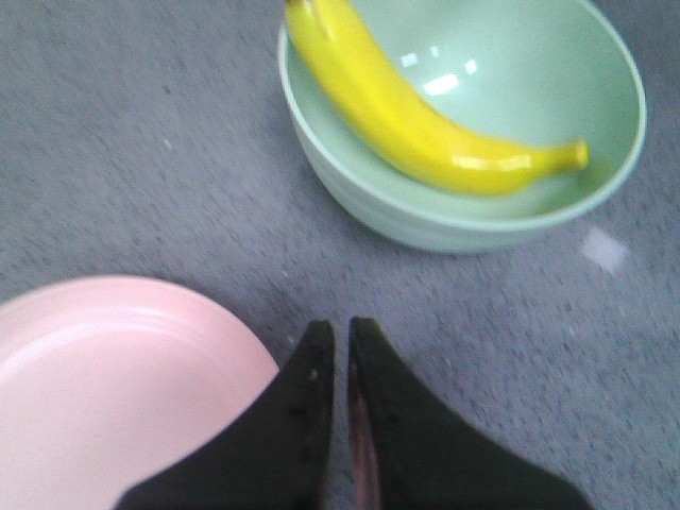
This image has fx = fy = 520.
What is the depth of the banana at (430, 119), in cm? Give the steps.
Physical span ≈ 16.3 cm
Endpoints: (289, 35), (533, 180)
Apparent span = √((533 - 289)² + (180 - 35)²) = 284 px
Distance from the camera = focal length · physical span / apparent span = 520 · 16.3 / 284 = 29.8 cm
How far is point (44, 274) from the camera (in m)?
0.294
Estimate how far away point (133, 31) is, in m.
0.381
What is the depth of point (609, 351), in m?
0.315
